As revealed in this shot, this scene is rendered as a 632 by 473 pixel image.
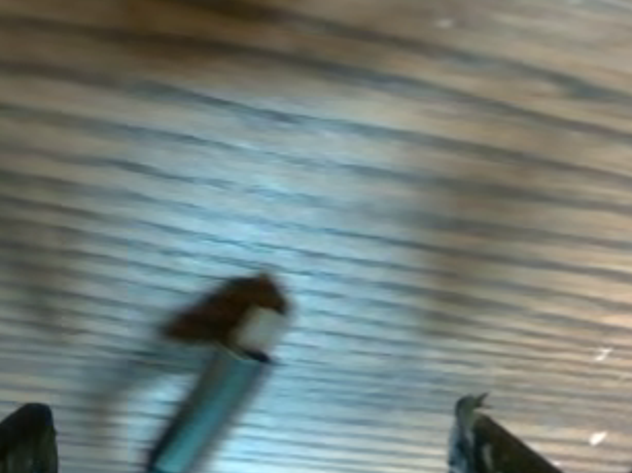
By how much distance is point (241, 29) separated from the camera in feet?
0.244

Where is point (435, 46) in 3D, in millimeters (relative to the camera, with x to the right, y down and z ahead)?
(14, -22, 78)

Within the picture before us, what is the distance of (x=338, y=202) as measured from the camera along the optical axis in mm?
90

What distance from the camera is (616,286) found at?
0.339 feet

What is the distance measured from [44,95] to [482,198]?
0.190 ft

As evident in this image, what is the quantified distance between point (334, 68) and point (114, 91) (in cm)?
2.6

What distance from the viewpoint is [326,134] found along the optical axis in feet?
0.274

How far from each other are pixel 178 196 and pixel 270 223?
1.3 cm

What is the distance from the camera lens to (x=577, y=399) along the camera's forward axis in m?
0.120

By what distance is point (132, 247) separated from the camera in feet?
0.303

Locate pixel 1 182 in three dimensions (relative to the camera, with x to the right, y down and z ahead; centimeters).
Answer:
(-4.1, -0.7, 8.4)

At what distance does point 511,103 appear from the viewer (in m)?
0.083

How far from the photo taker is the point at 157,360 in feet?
0.350

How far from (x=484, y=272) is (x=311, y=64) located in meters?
0.042

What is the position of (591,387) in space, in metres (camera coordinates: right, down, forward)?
(0.046, 0.025, 0.118)

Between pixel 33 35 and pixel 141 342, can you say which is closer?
pixel 33 35

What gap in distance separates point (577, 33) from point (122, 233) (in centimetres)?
6.2

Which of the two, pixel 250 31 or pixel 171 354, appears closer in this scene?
pixel 250 31

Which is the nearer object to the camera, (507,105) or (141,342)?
(507,105)

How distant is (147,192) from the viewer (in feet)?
0.284

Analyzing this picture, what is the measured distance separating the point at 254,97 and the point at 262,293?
1.25 inches
